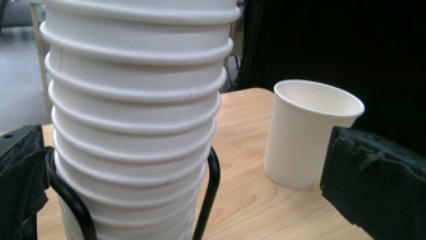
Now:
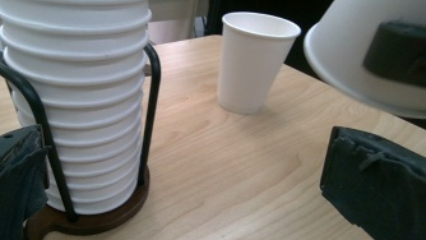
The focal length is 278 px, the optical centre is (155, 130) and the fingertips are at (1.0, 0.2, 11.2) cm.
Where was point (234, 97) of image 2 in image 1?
[283, 171]
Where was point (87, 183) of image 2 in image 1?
out of view
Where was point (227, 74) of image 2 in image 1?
[276, 148]
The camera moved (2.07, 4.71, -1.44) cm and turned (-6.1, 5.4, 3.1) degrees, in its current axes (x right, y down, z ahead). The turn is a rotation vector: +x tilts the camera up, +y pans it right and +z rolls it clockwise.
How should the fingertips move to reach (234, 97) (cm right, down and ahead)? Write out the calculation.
In image 1: (283, 171)
Lens distortion: small
Without the rotation = (283, 171) rotated by (6.1, -5.4, -3.1) degrees = (253, 134)
Shift in y = 134 - 97 = 37 px
Pixels from centre = 134 - 130 = 4 px
Depth = (focal length * move down - pixels from centre * move ahead) / shift = (278 * 4.71 - 4 * (-1.44)) / 37 = (1309.38 - (-5.76)) / 37 = 1315.14 / 37 = 35.5 cm
Right of the camera = (x - centre x) * depth / focal length = (234 - 155) * 35.5 / 278 = 10.1 cm
Down from the camera = (y - centre y) * depth / focal length = (97 - 130) * 35.5 / 278 = -4.2 cm
Offset = (right, down, depth) - fingertips = (10.1, -4.2, 35.5) - (1.0, 0.2, 11.2) = (9.1, -4.4, 24.3) cm
Between the fingers? no
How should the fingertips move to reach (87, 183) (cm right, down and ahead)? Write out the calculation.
In image 1: out of view, so can't triangulate
Depth: about 19.7 cm
Right of the camera = (x - centre x) * depth / focal length = (87 - 155) * 19.7 / 278 = -4.8 cm
Down from the camera = (y - centre y) * depth / focal length = (183 - 130) * 19.7 / 278 = 3.8 cm
Offset = (right, down, depth) - fingertips = (-4.8, 3.8, 19.7) - (1.0, 0.2, 11.2) = (-5.8, 3.6, 8.5) cm
Between the fingers? no
